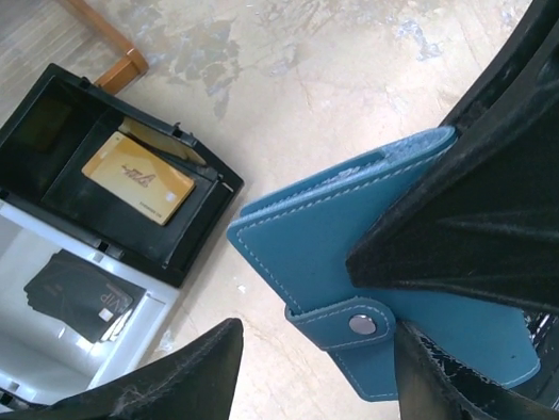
Operator: Where would you grab the black card seen at (75, 292), its right or left side, to pull it in toward the middle of the image?
Robot: right
Operator: Counting everything to the gripper's right as seen by the camera, is the black card seen at (75, 292) one of the things counted?
Robot: no
